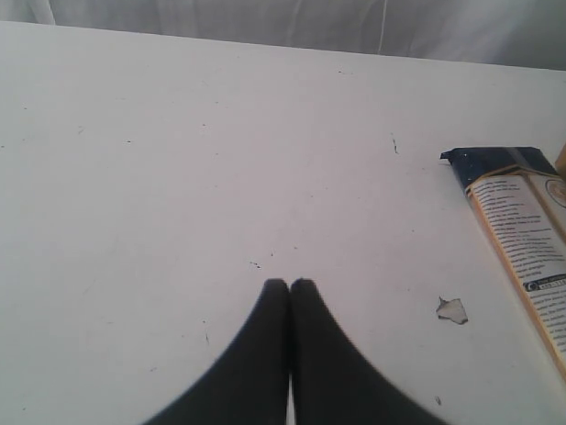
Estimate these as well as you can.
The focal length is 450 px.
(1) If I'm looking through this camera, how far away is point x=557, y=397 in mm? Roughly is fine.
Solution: approx. 270 mm
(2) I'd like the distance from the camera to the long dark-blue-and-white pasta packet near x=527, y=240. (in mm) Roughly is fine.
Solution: approx. 345 mm
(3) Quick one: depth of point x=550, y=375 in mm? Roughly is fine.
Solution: approx. 281 mm
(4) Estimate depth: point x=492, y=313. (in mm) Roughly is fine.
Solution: approx. 316 mm
